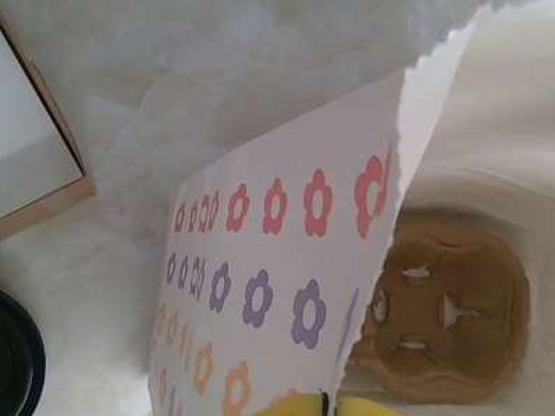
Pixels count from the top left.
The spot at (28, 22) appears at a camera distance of 321 millimeters.
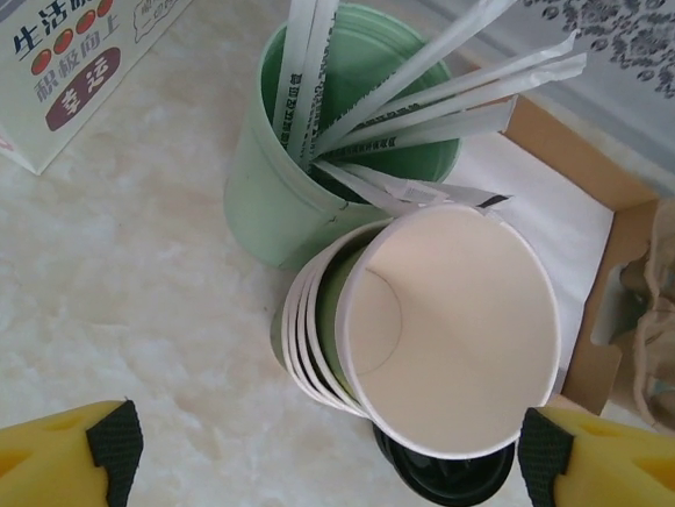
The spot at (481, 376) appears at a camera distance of 198 millimeters.
